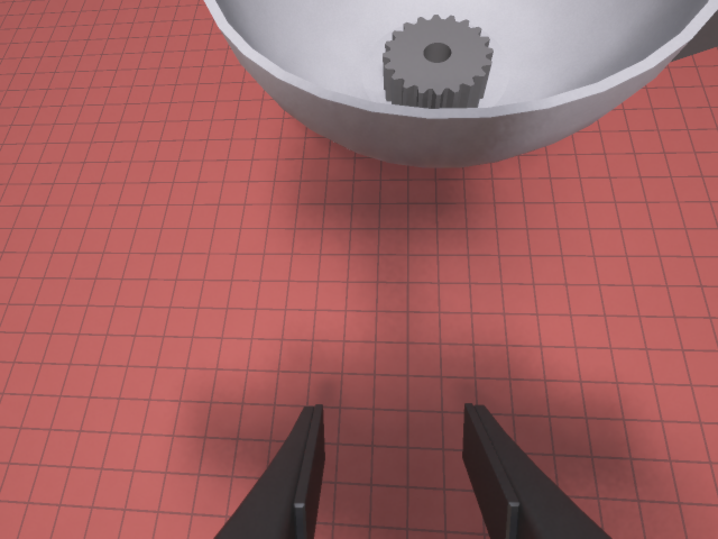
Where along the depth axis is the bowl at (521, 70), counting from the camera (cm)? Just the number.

18.0

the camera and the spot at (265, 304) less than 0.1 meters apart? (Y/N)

N

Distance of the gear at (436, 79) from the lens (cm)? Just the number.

16.1

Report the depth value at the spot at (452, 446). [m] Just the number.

0.132

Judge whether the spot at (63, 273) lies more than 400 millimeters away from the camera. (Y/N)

N

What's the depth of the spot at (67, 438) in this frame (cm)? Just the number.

14.3

